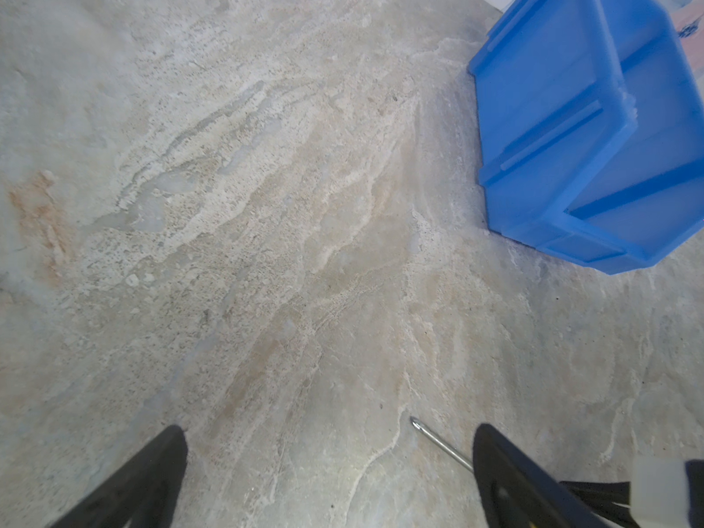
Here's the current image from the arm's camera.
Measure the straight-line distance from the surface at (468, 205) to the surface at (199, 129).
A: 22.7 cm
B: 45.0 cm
A
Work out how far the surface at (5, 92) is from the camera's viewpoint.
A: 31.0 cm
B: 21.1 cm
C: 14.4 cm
C
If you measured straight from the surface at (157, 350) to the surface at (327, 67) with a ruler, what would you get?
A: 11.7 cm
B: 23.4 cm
B
